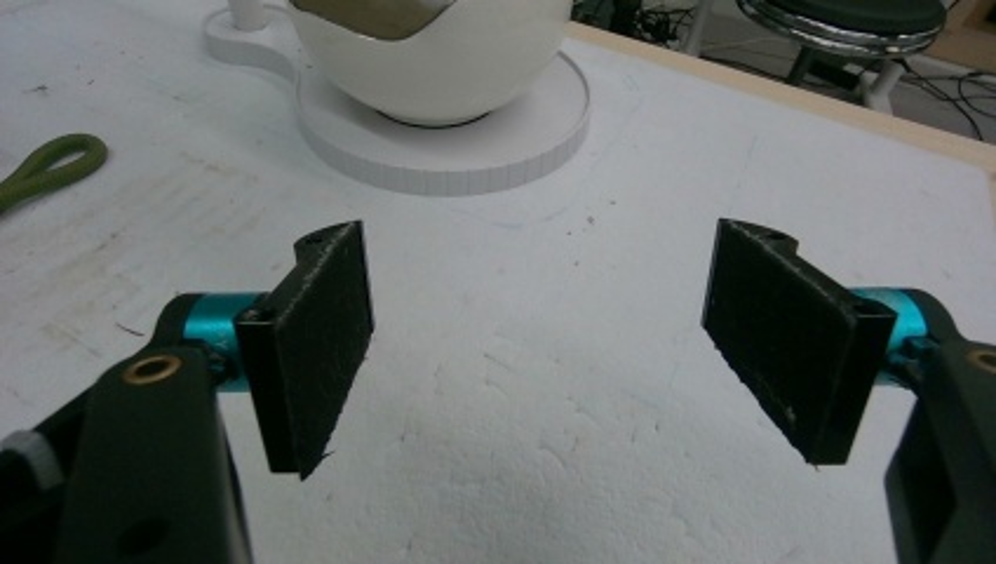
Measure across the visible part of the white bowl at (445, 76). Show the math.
Actual span ≈ 10.7 cm
Edges: (317, 67), (549, 60)
Span in pixels = √((549 - 317)² + (67 - 60)²) = 232 px
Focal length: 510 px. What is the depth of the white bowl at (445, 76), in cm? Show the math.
Depth = focal length × actual span / span in pixels = 510 × 10.7 / 232 = 23.5 cm
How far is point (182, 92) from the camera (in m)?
0.294
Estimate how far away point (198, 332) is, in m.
0.081
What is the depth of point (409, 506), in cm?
15.4
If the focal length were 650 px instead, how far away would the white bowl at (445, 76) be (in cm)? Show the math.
Depth = focal length × actual span / span in pixels = 650 × 10.7 / 232 = 30.0 cm
